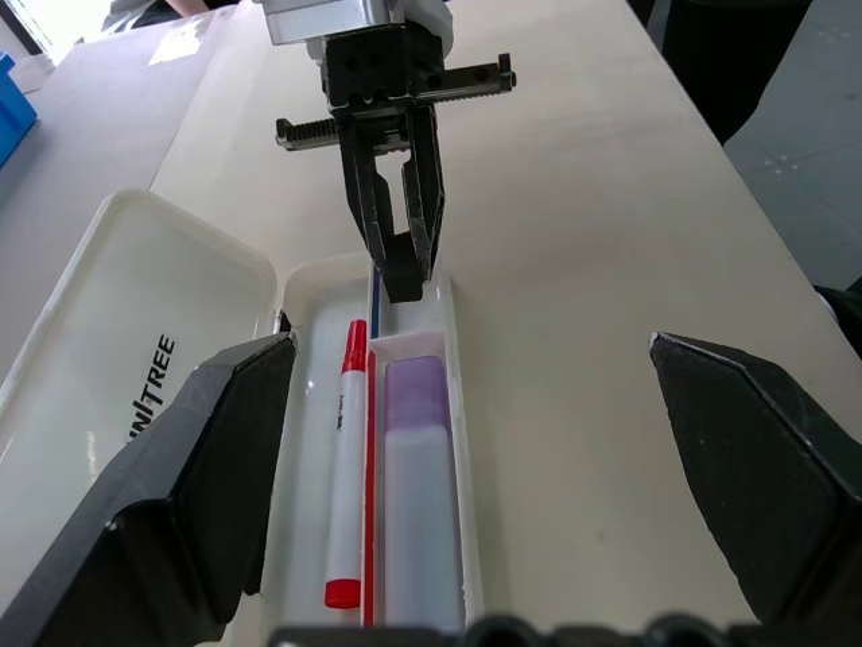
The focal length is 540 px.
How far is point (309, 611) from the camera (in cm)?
19.2
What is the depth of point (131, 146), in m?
0.461
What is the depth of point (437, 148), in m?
0.224
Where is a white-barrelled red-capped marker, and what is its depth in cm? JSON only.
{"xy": [342, 593], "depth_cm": 18.4}
